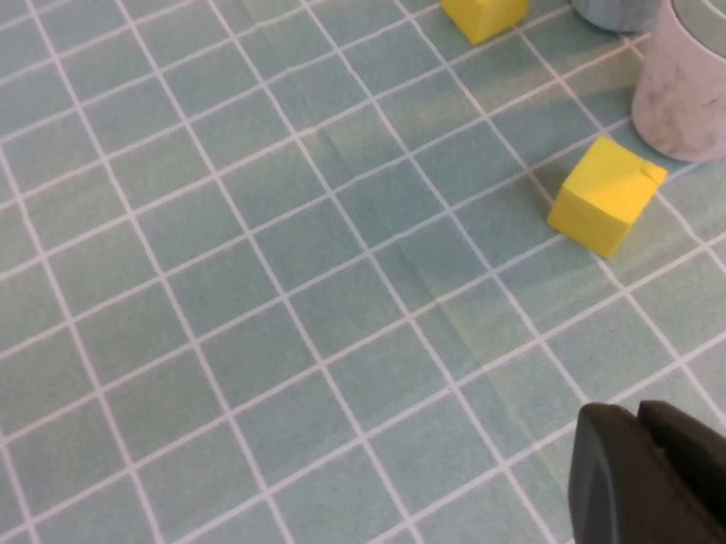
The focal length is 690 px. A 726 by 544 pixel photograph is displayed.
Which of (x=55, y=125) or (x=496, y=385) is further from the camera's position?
(x=55, y=125)

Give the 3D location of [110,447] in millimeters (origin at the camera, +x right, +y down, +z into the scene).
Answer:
(-112, 73, 308)

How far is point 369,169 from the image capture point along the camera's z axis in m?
0.365

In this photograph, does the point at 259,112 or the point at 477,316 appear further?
the point at 259,112

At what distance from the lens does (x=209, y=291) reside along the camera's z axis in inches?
13.30

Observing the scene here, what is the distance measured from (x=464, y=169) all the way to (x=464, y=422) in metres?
0.134

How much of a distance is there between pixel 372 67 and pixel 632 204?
0.166 m

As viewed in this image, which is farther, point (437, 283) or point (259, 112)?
point (259, 112)

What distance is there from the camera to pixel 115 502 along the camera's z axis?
0.977ft

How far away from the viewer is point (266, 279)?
34.0cm

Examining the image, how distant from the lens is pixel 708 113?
12.28 inches

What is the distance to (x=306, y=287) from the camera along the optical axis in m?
0.337

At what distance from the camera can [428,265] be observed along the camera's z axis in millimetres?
340

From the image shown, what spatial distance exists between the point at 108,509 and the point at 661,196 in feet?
0.986

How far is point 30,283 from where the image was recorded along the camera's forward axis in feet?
1.123

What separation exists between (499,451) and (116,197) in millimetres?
230

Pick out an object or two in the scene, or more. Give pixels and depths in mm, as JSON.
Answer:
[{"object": "yellow cube", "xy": [604, 196], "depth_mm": 313}]

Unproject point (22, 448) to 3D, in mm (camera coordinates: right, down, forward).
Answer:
(-152, 74, 309)
